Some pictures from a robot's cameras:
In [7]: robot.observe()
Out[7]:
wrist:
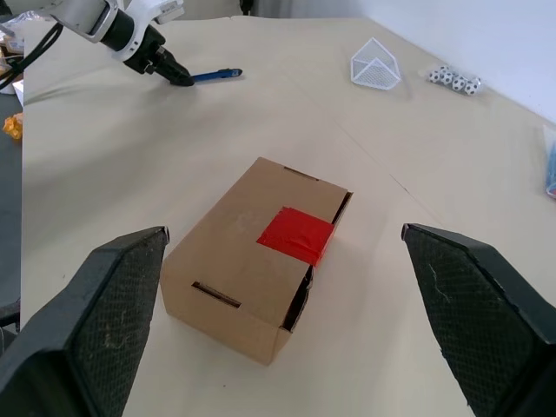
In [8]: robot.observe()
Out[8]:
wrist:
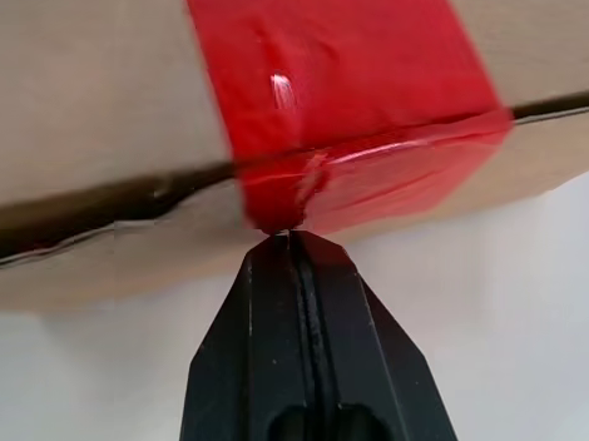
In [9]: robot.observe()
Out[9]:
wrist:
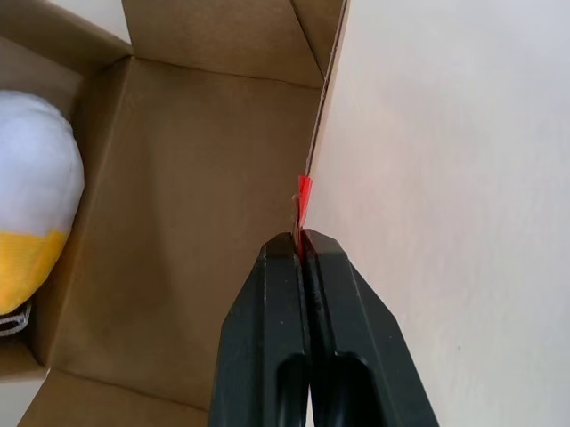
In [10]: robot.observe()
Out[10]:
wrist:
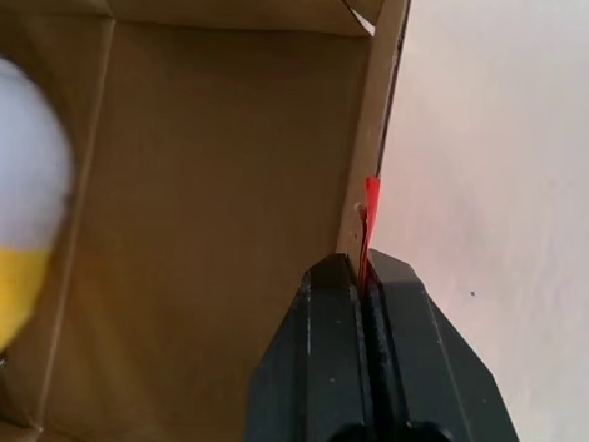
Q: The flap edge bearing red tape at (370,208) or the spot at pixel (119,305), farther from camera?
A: The spot at pixel (119,305), it's more distant.
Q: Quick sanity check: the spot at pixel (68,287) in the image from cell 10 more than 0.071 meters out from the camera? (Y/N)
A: Y
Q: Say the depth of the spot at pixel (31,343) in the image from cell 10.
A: 0.173 meters, roughly.
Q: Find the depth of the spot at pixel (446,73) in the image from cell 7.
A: Close to 0.648 meters.
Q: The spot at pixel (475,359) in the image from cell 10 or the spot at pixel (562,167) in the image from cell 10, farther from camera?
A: The spot at pixel (562,167) in the image from cell 10 is further.
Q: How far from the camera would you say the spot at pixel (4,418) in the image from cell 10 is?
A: Its depth is about 0.178 meters.
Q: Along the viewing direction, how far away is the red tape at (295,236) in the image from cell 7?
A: It's roughly 0.247 meters from the lens.
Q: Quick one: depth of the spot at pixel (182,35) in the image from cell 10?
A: I'd estimate 0.166 meters.
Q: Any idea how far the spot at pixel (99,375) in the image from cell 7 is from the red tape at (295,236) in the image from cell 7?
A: roughly 0.192 meters
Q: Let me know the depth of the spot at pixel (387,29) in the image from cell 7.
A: That's 0.828 meters.
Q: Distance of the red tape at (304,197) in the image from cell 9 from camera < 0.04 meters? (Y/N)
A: N
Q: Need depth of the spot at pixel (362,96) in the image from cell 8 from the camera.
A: Roughly 0.077 meters.
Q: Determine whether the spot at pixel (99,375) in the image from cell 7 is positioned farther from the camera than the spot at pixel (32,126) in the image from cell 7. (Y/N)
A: N
